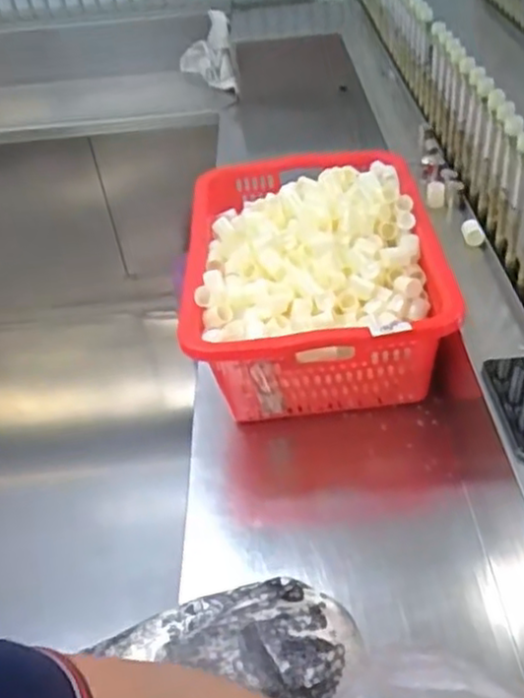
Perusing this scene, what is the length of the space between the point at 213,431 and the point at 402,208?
16.57 inches

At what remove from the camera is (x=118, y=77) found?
1.907 metres

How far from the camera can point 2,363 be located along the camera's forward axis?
2.236 m

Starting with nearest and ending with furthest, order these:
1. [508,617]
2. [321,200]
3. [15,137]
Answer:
[508,617]
[321,200]
[15,137]

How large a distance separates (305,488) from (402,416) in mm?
163

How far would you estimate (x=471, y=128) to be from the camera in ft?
3.395

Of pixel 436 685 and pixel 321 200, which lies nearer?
pixel 436 685

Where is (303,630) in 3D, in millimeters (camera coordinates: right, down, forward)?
(38, 248, 604)

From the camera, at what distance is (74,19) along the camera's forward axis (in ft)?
6.167

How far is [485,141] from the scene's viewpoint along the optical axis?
38.02 inches

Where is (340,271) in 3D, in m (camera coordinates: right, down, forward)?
(0.109, -0.106, 0.943)

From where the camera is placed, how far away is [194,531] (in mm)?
850

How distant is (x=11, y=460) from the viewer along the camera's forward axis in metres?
2.475

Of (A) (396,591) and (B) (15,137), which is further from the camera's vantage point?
(B) (15,137)

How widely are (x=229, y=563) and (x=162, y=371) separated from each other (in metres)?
1.291

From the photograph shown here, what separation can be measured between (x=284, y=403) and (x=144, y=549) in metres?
1.745

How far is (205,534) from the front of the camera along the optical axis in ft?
2.781

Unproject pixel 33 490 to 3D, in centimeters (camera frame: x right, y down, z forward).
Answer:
(-78.7, 49.7, 249.9)

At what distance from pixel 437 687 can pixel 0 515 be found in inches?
89.15

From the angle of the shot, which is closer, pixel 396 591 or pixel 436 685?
pixel 436 685

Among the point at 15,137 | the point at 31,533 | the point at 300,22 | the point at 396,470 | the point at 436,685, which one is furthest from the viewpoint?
the point at 31,533

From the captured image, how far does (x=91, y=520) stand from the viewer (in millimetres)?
2506

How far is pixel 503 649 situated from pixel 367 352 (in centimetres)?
37.2
